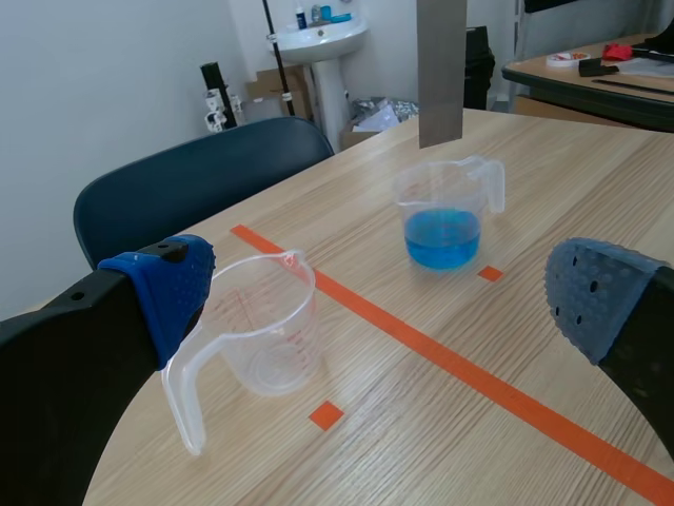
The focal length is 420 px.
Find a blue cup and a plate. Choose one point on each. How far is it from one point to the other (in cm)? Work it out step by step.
Blue cup: at (445, 212), depth ≈ 37.9 cm
Plate: at (441, 70), depth ≈ 31.5 cm
Difference in the image plane ≈ 10.3 cm
Depth difference = 37.9 − 31.5 = 6.4 cm
Straight-line distance = √(difference in the image plane² + depth difference²) = √(10.3² + 6.4²) = 12.1 cm
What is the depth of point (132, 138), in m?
1.87
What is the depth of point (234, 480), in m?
0.28
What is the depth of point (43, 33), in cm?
150.8
